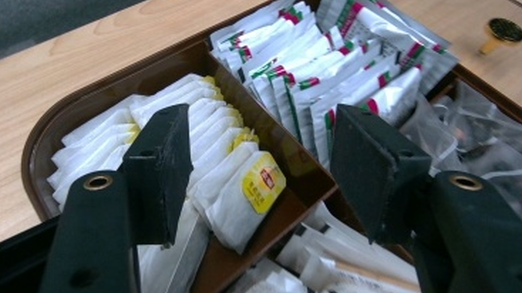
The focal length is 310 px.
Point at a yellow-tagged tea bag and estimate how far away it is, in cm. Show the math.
Location: (241, 192)
Edges: (218, 238), (271, 157)
Apparent span = sqrt((271 - 218)**2 + (238 - 157)**2) = 97 px
Real span ~ 5.9 cm
Distance = focal length * real span / apparent span = 310 * 5.9 / 97 = 18.9 cm
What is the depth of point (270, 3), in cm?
22.2
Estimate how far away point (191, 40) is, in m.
0.201
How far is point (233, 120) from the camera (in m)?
0.203
